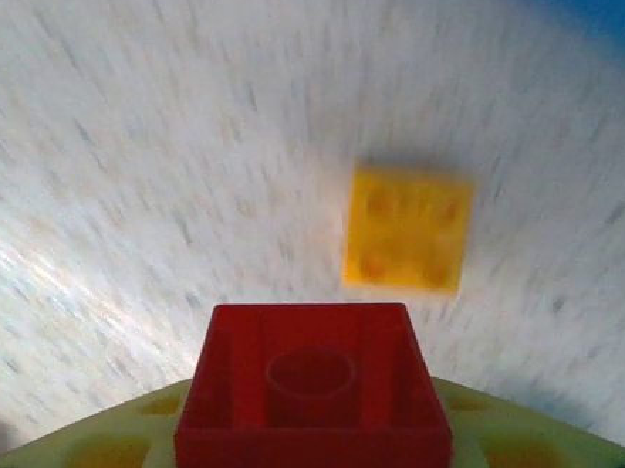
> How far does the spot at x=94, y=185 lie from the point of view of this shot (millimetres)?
It's roughly 166 mm from the lens.
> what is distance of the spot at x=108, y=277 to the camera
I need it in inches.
6.8 in from the camera.
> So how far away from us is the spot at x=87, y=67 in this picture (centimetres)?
The spot at x=87, y=67 sits about 15.7 cm away.
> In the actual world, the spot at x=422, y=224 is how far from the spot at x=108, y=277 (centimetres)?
roughly 9.7 cm
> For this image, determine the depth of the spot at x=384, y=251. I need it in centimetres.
Depth: 14.6 cm.
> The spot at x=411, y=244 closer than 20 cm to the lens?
Yes
